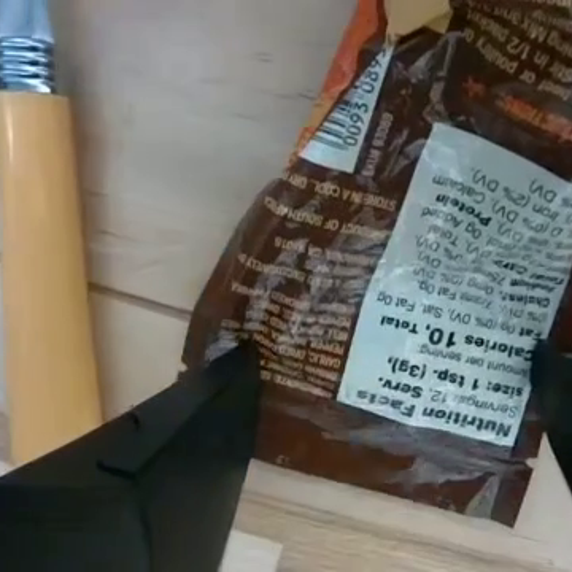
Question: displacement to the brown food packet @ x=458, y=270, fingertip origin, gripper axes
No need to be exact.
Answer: 1 centimeter to the right / 2 centimeters up / 0 centimeters back

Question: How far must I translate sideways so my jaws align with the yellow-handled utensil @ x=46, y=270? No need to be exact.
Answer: 7 centimeters to the left

